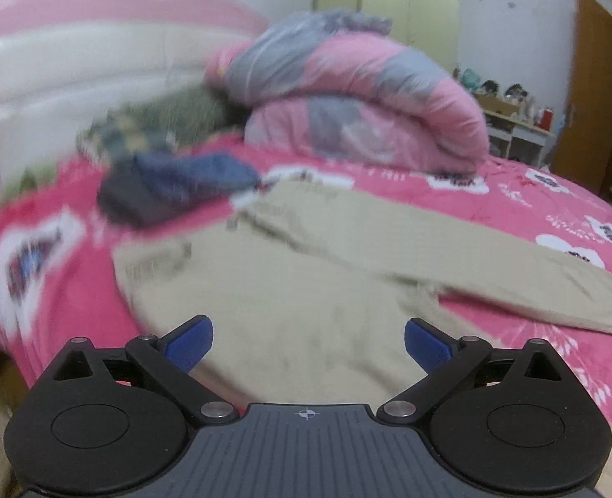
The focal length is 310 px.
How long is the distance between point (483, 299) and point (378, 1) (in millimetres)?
2222

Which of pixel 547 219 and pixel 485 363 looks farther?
pixel 547 219

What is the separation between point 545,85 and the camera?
1.652 meters

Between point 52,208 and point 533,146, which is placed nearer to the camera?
point 52,208

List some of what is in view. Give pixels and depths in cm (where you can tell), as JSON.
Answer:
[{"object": "white headboard", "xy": [80, 70], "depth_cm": 56.8}, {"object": "pink flowered bed", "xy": [555, 198], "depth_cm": 73.5}, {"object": "brown door", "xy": [592, 99]}]

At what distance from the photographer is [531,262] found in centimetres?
41.1

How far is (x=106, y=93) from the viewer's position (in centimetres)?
67.4

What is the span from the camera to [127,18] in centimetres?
64.3

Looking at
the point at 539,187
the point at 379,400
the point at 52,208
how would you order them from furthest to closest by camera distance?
the point at 539,187 > the point at 52,208 > the point at 379,400

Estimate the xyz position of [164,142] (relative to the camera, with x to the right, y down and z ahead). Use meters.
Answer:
(-0.364, -0.273, 0.703)

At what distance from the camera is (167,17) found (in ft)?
2.568

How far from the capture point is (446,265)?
0.375 m

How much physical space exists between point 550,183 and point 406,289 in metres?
1.072

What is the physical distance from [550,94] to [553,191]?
1.721 metres

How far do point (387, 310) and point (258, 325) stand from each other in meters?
0.129

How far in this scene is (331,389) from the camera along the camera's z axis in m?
0.222

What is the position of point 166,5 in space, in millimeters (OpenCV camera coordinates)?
(-500, -864, 756)

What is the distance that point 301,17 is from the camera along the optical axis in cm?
77.8
